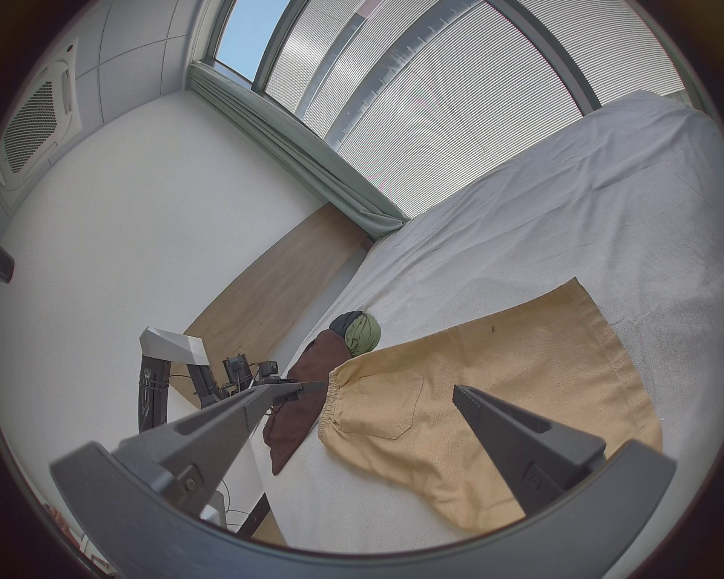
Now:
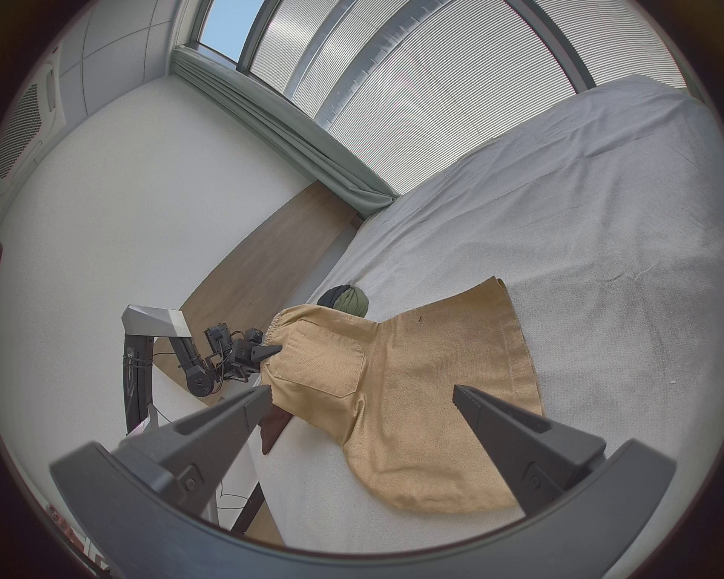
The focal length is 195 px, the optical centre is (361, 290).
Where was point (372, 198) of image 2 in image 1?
[382, 222]
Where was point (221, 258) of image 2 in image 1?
[234, 276]
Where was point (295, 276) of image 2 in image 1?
[306, 297]
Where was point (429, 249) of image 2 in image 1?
[441, 281]
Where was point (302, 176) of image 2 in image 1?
[314, 198]
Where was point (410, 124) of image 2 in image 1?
[421, 149]
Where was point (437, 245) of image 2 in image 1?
[449, 278]
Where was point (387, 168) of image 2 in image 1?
[398, 192]
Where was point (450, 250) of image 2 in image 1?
[462, 284]
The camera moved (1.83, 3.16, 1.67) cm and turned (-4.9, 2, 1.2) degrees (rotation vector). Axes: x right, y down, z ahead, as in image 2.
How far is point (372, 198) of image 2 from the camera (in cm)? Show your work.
Same point in image 1: (382, 222)
Lens distortion: small
With the camera's turn undone = (382, 222) rotated by (4.9, -2, -1.2) degrees = (374, 203)
Parallax in y = 203 - 198 = 5 px, too small to triangulate
Estimated depth ≈ 121.1 cm
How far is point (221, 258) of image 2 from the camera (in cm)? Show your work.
Same point in image 1: (234, 276)
Lens distortion: too large to triangulate
Estimated depth ≈ 87.2 cm
